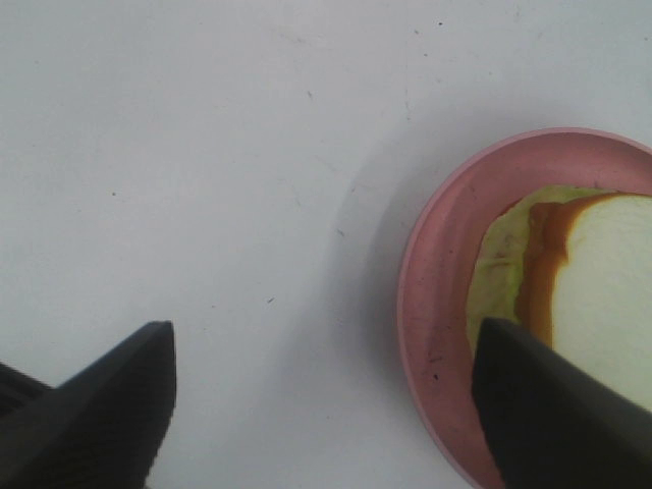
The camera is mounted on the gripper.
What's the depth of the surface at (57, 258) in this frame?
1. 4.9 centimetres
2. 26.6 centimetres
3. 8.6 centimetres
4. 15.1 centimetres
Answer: 2
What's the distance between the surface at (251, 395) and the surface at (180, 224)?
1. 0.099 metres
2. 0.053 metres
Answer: 1
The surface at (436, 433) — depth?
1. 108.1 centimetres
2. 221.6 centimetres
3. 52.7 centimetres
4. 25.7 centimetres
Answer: 4
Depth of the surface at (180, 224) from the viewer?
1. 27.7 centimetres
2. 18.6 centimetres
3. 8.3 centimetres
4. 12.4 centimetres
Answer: 1
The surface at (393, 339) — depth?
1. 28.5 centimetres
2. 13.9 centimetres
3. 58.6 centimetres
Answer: 1
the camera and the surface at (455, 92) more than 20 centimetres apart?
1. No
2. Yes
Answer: 2
